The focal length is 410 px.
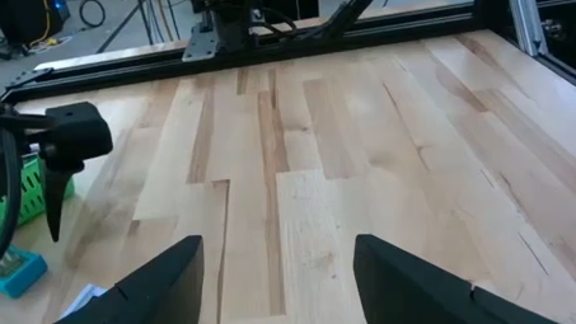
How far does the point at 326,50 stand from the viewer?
0.60m

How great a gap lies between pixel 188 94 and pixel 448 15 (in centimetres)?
39.1

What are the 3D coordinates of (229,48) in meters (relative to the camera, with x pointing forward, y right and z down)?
(0.610, -0.088, -0.167)

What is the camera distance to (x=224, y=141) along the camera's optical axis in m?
0.44

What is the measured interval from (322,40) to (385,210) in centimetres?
34.8

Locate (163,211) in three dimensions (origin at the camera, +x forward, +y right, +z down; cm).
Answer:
(35.4, -11.1, 4.4)

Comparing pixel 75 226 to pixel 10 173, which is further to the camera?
pixel 75 226

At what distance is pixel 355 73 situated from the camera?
0.54 metres

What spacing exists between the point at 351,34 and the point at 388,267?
1.838 feet

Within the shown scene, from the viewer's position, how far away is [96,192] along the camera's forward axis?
38.7cm

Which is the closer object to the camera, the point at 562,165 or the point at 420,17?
the point at 562,165

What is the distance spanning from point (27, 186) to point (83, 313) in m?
0.35

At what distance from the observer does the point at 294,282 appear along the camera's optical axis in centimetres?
27.7

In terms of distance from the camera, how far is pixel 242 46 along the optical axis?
23.99 inches

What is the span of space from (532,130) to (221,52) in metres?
0.40

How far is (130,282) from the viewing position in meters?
0.07

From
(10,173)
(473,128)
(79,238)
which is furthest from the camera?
(473,128)

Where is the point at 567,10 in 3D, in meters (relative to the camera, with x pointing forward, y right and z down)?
(0.604, 0.375, -0.204)

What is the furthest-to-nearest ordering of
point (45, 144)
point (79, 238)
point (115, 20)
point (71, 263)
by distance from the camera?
1. point (115, 20)
2. point (79, 238)
3. point (71, 263)
4. point (45, 144)

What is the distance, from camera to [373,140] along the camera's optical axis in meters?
0.41

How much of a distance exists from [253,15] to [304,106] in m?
0.20

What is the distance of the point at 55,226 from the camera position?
0.32 metres

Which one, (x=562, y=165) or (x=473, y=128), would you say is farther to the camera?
(x=473, y=128)
